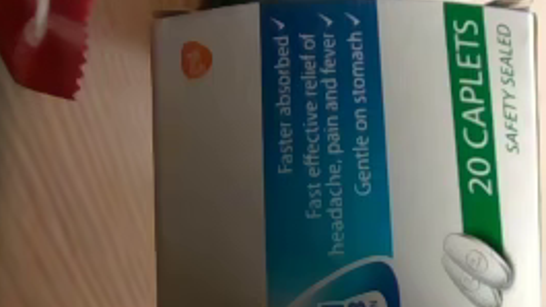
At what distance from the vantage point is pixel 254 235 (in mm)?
79

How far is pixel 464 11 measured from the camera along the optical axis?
83 millimetres

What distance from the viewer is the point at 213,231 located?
0.081 m

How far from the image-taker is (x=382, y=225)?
0.256 ft

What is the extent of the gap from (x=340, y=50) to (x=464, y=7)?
16mm

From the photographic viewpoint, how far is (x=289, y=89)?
8.3 cm

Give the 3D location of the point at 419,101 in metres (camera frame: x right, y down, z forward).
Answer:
(0.018, -0.006, 0.081)

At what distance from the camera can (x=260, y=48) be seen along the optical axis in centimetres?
8.5

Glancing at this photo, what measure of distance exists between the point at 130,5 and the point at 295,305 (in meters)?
0.181

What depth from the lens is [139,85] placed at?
249mm

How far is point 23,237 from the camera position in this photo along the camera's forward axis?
0.174 m

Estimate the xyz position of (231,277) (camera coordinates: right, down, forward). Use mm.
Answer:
(-5, 15, 79)

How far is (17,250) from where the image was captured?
0.561 feet

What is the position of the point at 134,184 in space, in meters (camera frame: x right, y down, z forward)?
(-0.050, 0.012, 0.253)
